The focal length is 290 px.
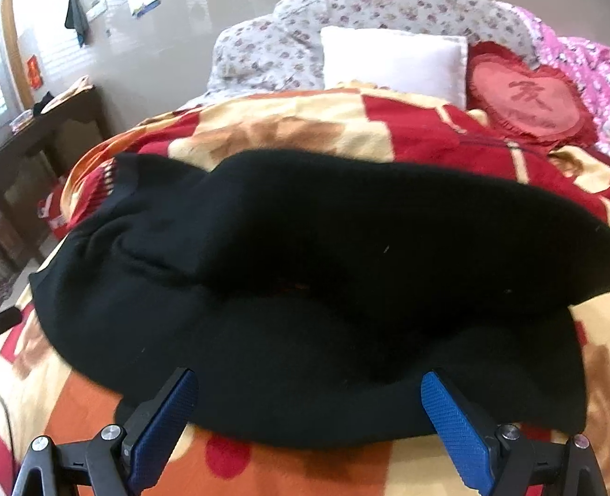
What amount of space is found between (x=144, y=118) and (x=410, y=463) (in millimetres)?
1813

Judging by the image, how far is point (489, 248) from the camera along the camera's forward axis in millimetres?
107

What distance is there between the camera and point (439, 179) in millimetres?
95

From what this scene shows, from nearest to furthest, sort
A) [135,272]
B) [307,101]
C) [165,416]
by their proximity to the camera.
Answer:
[165,416]
[135,272]
[307,101]

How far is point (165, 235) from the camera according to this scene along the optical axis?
0.737 ft

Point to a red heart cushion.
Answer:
(532, 96)

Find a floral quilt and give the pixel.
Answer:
[350,8]

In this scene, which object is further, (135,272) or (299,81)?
(299,81)

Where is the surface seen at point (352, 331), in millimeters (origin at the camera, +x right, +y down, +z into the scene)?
(27, 47, 157)

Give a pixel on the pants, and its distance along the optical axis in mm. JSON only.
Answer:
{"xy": [303, 265], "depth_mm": 149}

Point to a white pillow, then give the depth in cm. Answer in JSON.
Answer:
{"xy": [392, 61], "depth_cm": 60.5}

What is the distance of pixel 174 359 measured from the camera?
165 mm

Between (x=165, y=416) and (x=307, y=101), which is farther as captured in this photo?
(x=307, y=101)

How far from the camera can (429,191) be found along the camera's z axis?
0.098 m

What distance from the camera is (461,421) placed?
68 millimetres

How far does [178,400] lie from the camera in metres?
0.087

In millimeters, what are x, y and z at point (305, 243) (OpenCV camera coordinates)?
(0, -2, 134)

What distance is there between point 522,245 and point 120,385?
10.11 inches

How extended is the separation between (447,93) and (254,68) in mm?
578

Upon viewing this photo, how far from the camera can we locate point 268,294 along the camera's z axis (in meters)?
0.179

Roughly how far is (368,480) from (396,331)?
0.086 metres
